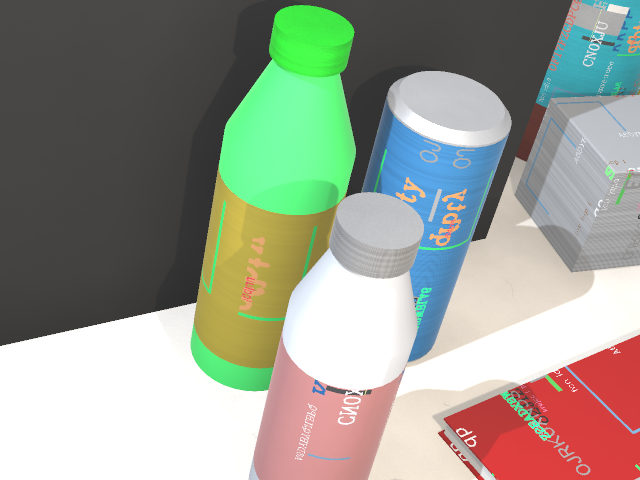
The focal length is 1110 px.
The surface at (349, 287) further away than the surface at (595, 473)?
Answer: No
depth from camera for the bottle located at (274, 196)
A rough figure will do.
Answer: Approximately 43 cm
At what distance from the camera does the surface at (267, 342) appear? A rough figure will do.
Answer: Approximately 48 cm
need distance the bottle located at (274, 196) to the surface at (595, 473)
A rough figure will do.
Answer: Approximately 19 cm
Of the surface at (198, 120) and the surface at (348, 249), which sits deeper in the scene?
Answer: The surface at (198, 120)
